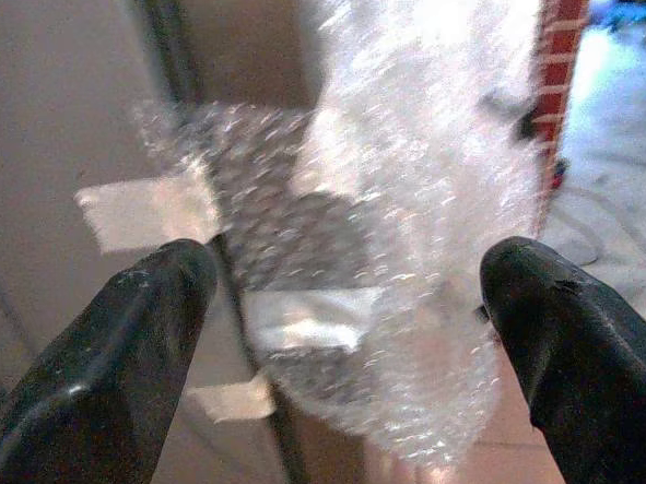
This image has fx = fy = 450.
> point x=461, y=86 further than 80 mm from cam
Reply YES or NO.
YES
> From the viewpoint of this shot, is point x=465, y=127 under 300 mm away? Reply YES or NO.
YES
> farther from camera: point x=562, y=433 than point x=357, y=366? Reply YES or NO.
NO
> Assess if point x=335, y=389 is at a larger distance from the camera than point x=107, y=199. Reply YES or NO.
YES
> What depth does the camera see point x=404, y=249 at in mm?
199 mm
